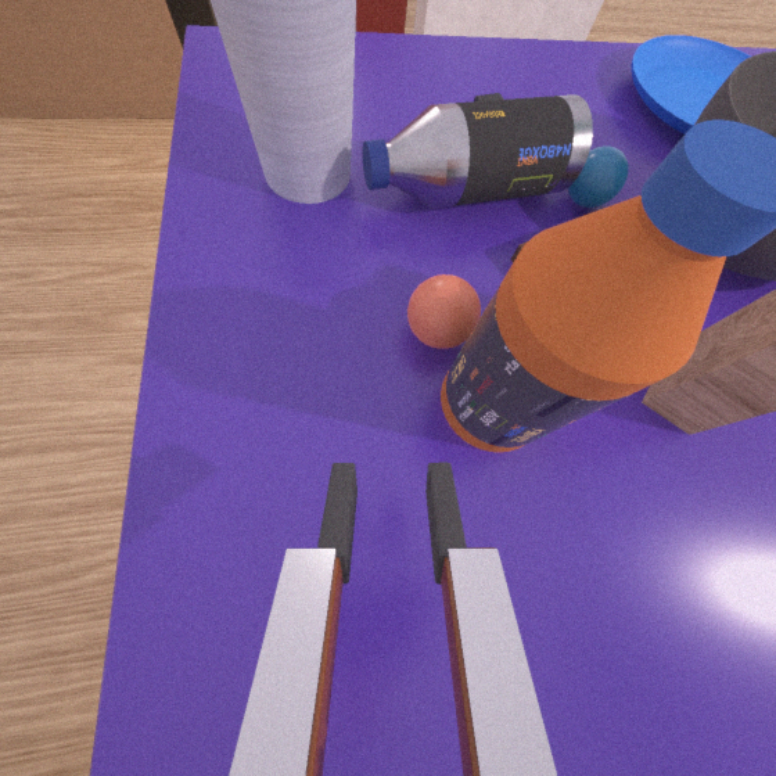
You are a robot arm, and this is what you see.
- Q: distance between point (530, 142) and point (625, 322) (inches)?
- Approximately 8.2in
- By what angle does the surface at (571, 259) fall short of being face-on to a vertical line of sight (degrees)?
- Approximately 57 deg
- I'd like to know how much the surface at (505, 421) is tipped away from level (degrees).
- Approximately 90 deg
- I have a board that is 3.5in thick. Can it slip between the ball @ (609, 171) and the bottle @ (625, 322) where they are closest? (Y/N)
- Y
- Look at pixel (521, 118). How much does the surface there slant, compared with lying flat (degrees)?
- Approximately 17 deg
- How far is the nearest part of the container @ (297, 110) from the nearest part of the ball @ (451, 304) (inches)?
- Approximately 4.6in
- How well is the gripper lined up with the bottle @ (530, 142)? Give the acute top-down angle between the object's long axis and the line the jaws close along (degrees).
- Approximately 15 deg
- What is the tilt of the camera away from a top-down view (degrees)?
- Approximately 22 deg
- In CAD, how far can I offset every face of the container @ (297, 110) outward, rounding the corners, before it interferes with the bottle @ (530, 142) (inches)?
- Approximately 0.4in
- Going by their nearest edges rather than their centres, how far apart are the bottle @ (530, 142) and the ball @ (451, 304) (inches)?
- Approximately 2.9in
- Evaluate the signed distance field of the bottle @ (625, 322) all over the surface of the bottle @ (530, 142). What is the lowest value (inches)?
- Approximately 4.6in
